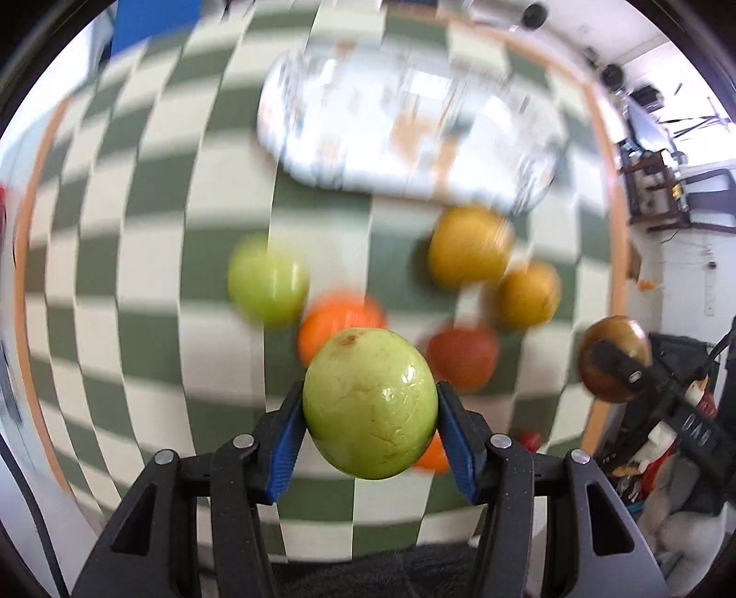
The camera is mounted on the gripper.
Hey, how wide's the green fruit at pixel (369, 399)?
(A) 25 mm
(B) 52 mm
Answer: (B) 52 mm
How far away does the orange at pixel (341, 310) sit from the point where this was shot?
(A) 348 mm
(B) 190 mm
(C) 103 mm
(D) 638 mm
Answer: (B) 190 mm
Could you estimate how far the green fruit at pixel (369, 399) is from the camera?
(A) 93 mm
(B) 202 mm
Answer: (A) 93 mm
